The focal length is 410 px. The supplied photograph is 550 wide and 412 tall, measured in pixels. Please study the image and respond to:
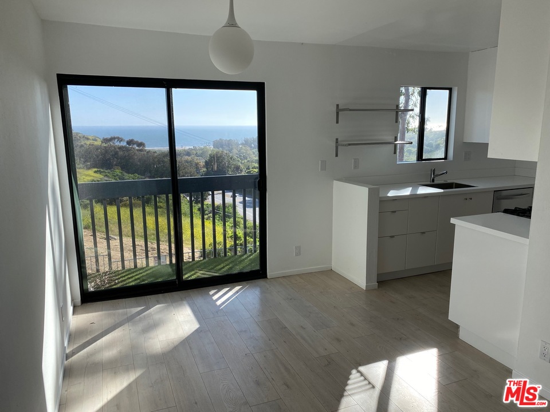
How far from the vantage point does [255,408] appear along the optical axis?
2.34m

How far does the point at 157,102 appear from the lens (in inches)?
147

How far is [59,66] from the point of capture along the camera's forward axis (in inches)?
131

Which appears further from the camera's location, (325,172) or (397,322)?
(325,172)

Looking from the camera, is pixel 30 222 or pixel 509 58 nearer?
pixel 30 222

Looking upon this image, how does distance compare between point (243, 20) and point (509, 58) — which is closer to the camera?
point (509, 58)

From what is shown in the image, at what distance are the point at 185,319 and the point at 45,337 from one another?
138 centimetres

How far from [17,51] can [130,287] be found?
2.39 m

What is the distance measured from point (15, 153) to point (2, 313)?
0.82 meters

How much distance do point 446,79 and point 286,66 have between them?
81.1 inches

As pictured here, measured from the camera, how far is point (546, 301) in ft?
7.60

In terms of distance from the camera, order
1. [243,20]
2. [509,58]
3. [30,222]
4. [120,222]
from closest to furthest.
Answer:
1. [30,222]
2. [509,58]
3. [243,20]
4. [120,222]

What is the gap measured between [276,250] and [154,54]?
7.35 feet

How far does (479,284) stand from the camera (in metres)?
2.83

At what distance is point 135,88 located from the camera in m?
3.64

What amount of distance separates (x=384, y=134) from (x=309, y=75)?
113 centimetres

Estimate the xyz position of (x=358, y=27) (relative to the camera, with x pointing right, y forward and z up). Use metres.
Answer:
(0.70, 3.42, 1.51)

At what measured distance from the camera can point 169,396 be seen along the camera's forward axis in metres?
2.45

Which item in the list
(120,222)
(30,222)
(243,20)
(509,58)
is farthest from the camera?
(120,222)

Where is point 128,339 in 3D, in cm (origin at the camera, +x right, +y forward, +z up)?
(-113, 311, -103)

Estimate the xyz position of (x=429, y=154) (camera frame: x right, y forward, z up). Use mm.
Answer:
(1912, 5020, 635)

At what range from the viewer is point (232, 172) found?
4109 millimetres

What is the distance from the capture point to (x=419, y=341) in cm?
303
